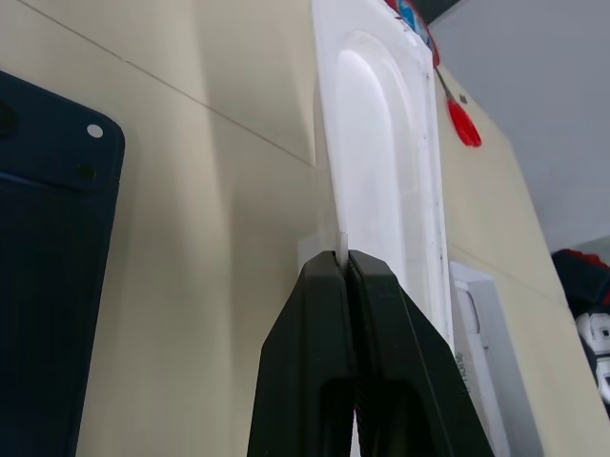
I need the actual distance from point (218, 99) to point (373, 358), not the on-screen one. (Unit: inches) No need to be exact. Best guess: 8 inches.
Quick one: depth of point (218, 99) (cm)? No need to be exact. The depth is 23 centimeters.
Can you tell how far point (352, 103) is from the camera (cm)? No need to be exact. Its depth is about 15 centimeters.
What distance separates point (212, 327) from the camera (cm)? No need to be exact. It's about 17 centimeters away.
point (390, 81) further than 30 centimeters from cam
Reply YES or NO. NO
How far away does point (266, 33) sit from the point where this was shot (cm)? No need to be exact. Close to 30 centimeters.
